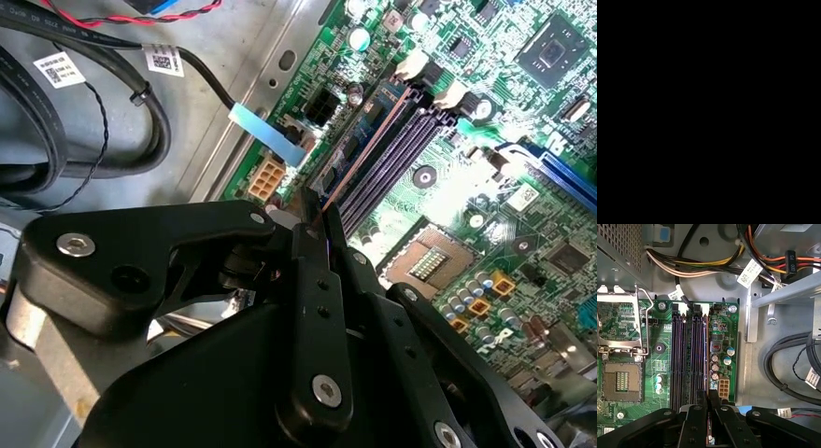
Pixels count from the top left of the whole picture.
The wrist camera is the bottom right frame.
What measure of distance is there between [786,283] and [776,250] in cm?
3.1

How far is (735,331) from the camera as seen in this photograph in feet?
0.635

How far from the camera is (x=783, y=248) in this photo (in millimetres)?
168

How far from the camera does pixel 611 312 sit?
18.2 cm

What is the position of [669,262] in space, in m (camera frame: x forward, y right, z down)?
(0.179, -0.039, -0.072)

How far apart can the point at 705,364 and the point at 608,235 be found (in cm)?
13.0

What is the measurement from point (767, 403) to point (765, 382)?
2.5 cm

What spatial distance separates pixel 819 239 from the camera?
0.498ft

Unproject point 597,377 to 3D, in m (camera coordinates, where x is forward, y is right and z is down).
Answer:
(0.183, -0.117, 0.043)

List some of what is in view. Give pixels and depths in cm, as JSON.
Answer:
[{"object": "ram", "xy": [707, 355], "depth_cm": 18.0}]

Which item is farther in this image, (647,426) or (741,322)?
(741,322)

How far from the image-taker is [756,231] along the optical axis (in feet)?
0.478

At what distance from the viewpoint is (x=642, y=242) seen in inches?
6.17

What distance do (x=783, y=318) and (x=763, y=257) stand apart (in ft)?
0.253

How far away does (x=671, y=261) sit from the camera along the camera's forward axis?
177 millimetres

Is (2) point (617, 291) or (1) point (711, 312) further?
(1) point (711, 312)

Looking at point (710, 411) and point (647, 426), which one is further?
point (710, 411)

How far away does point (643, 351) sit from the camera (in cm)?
18.3
